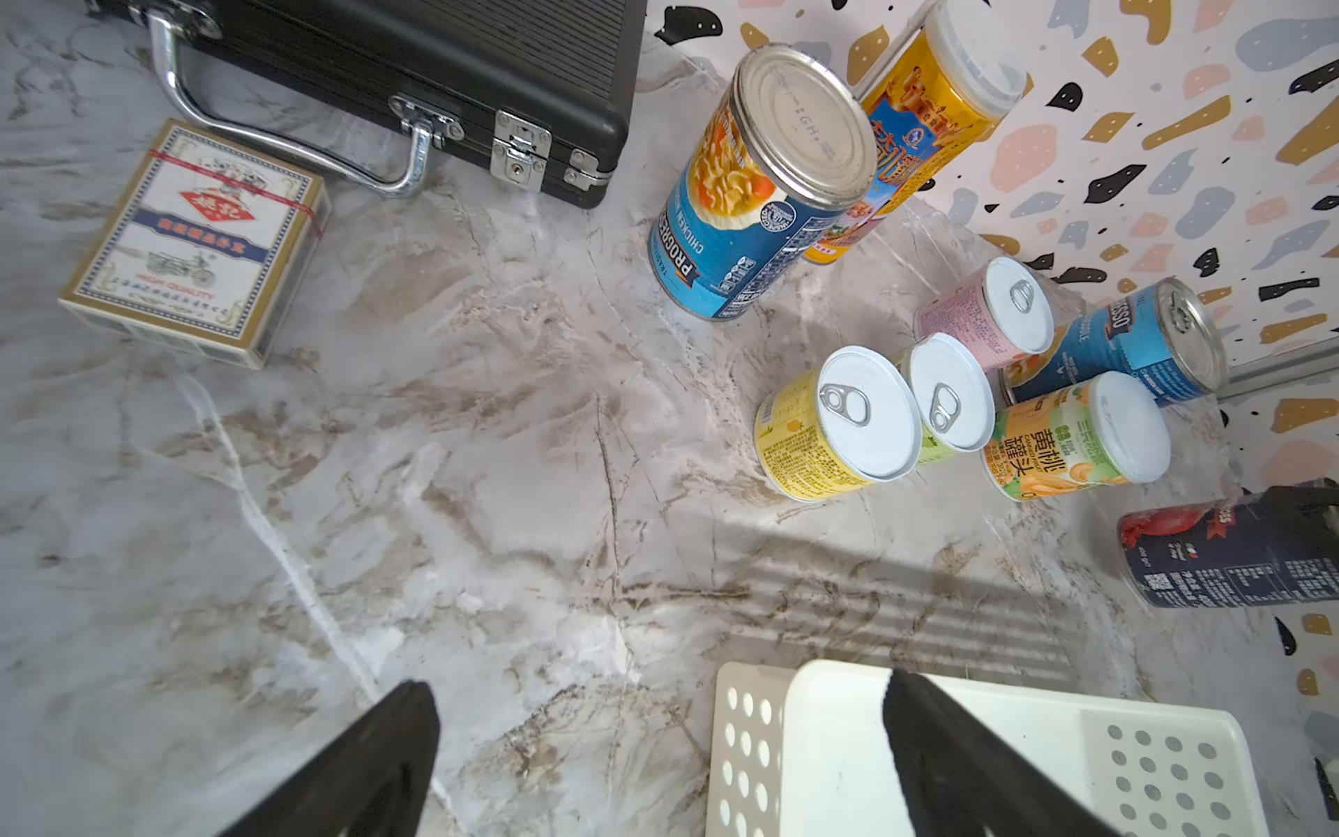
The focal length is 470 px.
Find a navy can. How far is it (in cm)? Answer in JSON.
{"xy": [778, 172], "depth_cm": 21.3}
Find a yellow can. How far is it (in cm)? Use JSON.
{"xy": [839, 425], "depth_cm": 25.2}
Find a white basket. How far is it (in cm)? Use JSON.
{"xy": [1151, 762], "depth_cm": 29.9}
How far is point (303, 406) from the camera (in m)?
0.21
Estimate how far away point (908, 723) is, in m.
0.09
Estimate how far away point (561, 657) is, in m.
0.23
